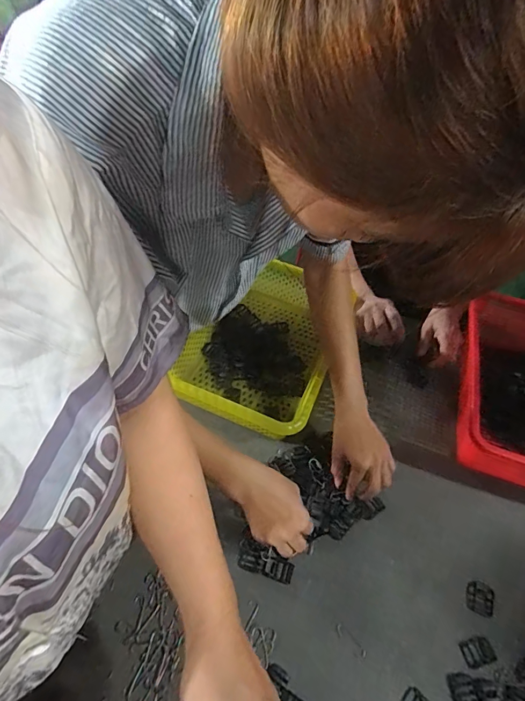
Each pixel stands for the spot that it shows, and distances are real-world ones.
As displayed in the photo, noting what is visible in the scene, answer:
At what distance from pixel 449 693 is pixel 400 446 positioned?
321 mm

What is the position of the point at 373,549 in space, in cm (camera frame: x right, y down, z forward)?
(15.9, 28.4, 57.9)

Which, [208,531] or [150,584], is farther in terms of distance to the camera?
[150,584]

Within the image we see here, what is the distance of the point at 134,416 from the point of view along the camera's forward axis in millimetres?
329

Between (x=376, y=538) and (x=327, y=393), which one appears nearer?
(x=376, y=538)

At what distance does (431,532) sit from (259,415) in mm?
304

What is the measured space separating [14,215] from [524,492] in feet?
2.466

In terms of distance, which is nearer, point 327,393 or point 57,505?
point 57,505

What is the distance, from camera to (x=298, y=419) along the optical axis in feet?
1.981

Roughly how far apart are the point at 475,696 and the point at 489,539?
0.627 feet

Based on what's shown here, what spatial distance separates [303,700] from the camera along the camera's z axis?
461 millimetres

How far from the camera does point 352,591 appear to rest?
21.39 inches

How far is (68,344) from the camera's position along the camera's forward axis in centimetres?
21.1

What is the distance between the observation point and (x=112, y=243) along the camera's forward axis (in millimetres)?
236

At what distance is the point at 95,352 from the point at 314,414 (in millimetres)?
541

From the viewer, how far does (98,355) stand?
0.733 ft

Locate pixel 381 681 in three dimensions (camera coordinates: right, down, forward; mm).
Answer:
(142, 395, 483)

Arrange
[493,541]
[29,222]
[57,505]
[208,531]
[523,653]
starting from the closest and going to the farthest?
[29,222], [57,505], [208,531], [523,653], [493,541]

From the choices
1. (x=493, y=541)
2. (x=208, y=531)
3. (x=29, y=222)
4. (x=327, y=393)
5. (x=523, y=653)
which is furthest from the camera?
(x=327, y=393)

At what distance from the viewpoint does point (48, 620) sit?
0.257 metres

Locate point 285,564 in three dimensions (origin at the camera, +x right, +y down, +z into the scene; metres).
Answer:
(0.032, 0.292, 0.553)

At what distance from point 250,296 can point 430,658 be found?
0.662 meters

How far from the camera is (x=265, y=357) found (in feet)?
2.507
